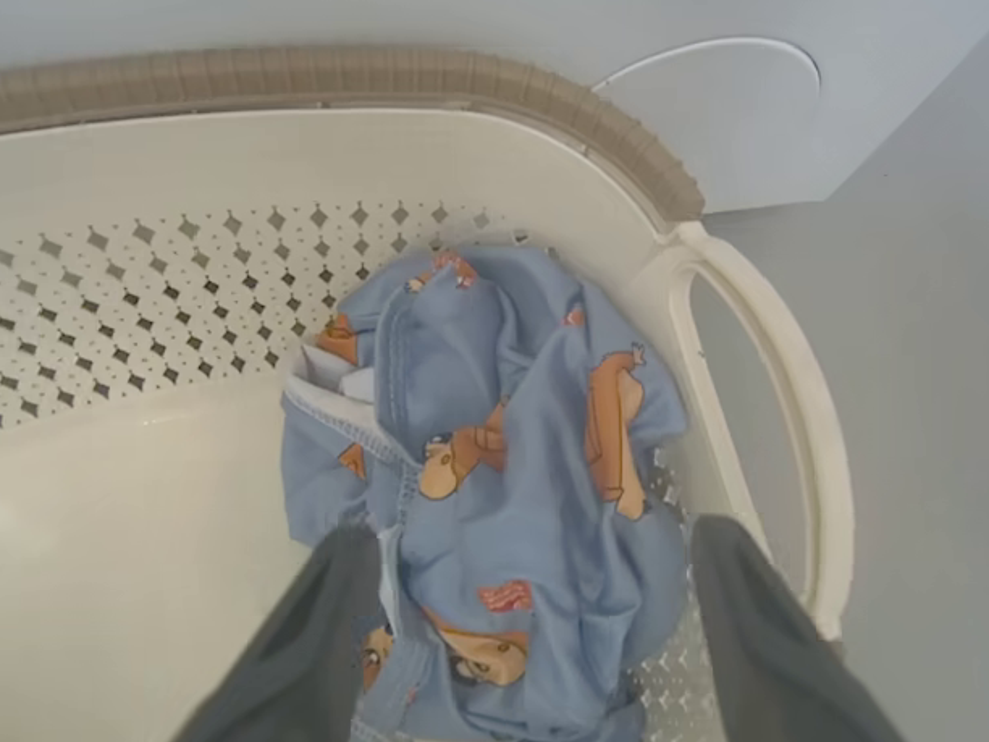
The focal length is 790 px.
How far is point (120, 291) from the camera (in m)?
0.25
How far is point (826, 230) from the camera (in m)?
0.40
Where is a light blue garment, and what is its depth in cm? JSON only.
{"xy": [526, 561], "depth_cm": 20.7}
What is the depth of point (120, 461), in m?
0.31
